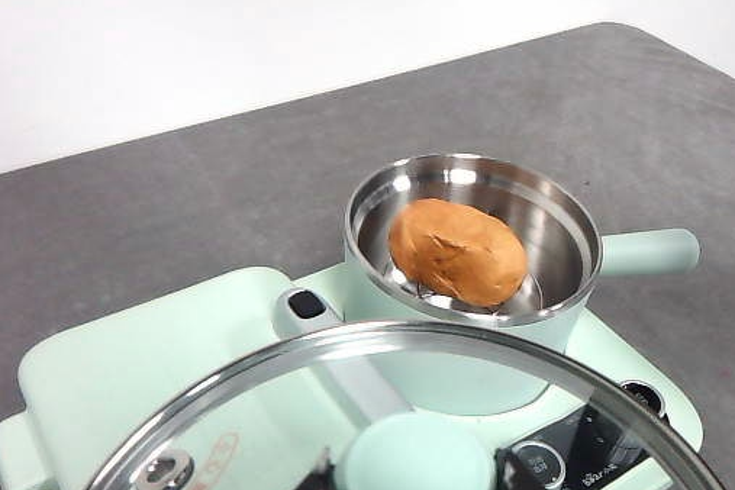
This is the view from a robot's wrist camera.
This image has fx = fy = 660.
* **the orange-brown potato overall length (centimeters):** 9.0
